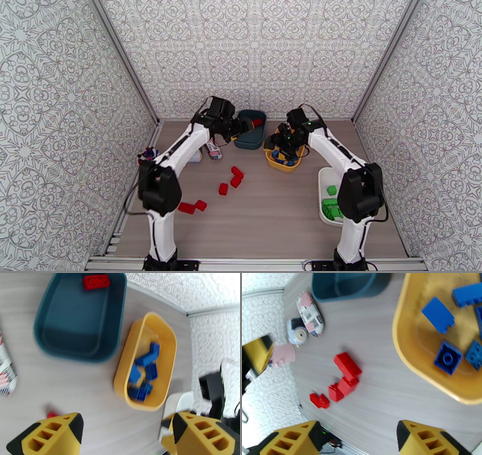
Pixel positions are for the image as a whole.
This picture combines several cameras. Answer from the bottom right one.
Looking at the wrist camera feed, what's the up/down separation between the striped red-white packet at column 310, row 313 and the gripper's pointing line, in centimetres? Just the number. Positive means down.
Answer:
-7.0
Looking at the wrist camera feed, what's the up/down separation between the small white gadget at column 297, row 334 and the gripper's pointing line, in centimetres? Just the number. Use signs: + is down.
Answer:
-0.8
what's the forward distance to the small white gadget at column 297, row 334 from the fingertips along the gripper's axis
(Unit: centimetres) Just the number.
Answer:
30.0
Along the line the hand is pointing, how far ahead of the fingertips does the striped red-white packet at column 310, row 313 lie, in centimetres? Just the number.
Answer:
27.6
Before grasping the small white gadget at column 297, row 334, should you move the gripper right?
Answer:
No
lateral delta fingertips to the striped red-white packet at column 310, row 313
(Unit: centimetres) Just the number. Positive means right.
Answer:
-14.1
